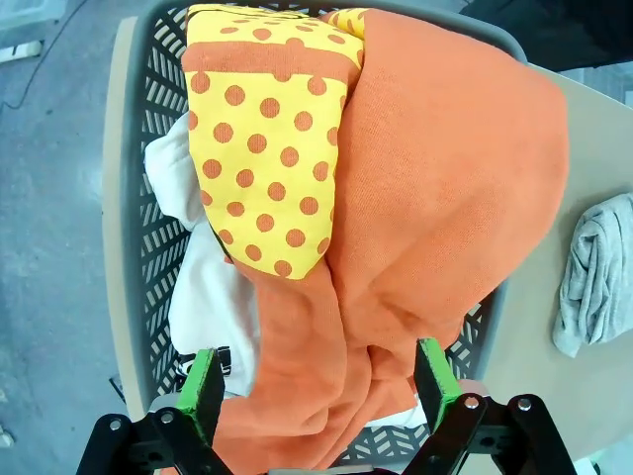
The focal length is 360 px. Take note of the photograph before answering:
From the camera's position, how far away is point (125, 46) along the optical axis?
257 millimetres

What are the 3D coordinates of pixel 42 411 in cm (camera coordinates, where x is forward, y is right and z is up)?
(127.5, -139.6, -87.9)

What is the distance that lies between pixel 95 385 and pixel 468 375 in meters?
1.59

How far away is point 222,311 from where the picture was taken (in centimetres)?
19.3

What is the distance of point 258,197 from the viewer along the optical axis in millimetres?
121

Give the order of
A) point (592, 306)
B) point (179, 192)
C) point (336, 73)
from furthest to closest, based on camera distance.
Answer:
point (592, 306)
point (179, 192)
point (336, 73)

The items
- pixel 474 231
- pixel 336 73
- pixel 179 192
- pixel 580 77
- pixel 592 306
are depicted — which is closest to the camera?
pixel 336 73

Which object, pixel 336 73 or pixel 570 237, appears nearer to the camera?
pixel 336 73

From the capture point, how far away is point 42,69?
97.8 centimetres

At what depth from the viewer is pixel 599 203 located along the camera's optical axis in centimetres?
32.9

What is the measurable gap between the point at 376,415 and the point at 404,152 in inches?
7.36

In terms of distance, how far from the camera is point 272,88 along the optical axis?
108 millimetres

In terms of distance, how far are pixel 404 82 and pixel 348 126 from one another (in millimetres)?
26

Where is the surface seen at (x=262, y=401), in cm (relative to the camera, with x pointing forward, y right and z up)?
(17.0, -2.7, -8.4)

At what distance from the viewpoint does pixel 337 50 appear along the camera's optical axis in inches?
4.43

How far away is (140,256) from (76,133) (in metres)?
1.22

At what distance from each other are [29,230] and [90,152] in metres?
0.44

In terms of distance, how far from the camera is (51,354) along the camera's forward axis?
1214 millimetres

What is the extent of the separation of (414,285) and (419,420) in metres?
0.16

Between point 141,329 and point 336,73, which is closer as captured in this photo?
point 336,73

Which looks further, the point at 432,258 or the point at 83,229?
the point at 83,229

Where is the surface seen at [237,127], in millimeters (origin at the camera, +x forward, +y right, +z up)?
(110, -25, 36)

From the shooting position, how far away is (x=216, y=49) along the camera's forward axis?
0.10 metres
